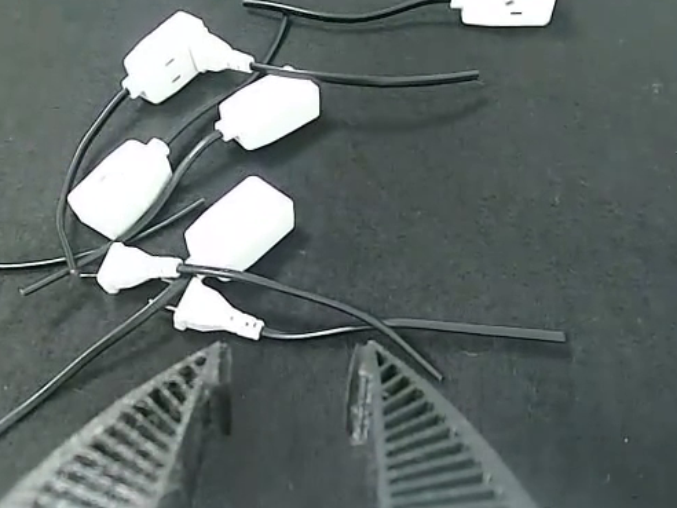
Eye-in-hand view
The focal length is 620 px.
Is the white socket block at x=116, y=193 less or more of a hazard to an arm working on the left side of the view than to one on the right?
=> more
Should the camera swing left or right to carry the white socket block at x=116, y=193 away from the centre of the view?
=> right
